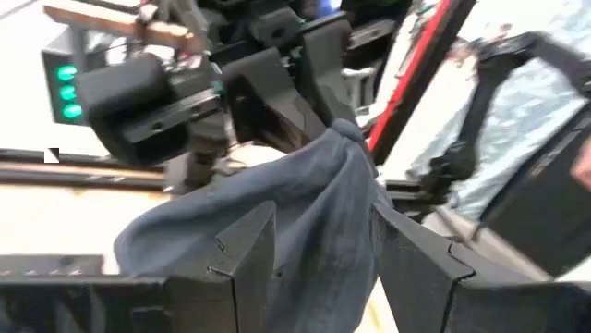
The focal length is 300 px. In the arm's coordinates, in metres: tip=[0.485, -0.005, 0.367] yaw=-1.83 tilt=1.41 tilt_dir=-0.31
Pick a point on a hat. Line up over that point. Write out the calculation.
Hat: at (305, 203)
Going straight down, the gripper lands at: (287, 315)
Error right in the image ≈ -0.005 m (measured parallel to the ground, though from here the point appears right of the landing spot)
Error up in the image ≈ 0.018 m
Image right, in the arm's axes = (cos(yaw), sin(yaw)) = (cos(-1.83), sin(-1.83)) = (-0.256, -0.967)
Image up, in the arm's axes = (-sin(yaw), cos(yaw)) = (0.967, -0.256)
Move = error right × image right + error up × image up = -0.005 × (-0.256, -0.967) + 0.018 × (0.967, -0.256) = (0.019, 0.000) m
Target = tip + move = (0.485, -0.005) + (0.019, 0.000) = (0.504, -0.005) m
Length of the move = √(0.019² + 0.000²) = 0.019 m
Lined up to begin with (within 0.02 m)? 0.019 < 0.02, so yes
